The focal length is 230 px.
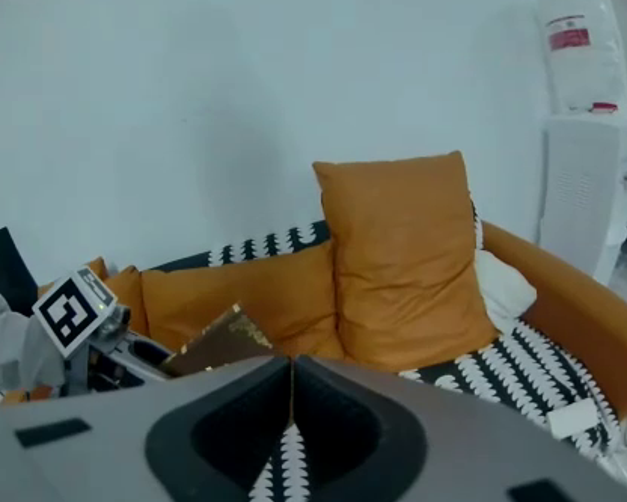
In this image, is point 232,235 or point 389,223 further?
point 232,235

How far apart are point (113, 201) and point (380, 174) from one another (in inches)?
30.11

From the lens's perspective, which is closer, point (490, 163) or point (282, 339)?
point (282, 339)

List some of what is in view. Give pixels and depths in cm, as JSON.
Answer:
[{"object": "book", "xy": [226, 336], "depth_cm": 23.7}]

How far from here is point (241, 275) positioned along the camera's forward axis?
52.6cm

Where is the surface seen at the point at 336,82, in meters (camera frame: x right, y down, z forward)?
(0.068, -0.426, 0.497)

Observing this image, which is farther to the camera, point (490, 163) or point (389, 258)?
point (490, 163)

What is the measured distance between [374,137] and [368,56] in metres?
0.218

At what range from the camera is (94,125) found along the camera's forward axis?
1.412 ft

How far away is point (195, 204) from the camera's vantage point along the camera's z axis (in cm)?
58.0

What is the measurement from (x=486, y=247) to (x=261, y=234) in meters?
0.662

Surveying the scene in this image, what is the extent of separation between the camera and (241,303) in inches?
19.45

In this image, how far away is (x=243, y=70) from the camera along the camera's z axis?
1.490ft

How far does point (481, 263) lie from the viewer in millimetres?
534

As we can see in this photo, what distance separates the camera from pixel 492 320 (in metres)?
0.473

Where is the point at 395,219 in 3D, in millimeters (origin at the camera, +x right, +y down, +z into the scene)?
(182, -69, 490)

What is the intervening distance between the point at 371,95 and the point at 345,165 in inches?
8.26

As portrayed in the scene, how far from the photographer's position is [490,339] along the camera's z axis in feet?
1.522
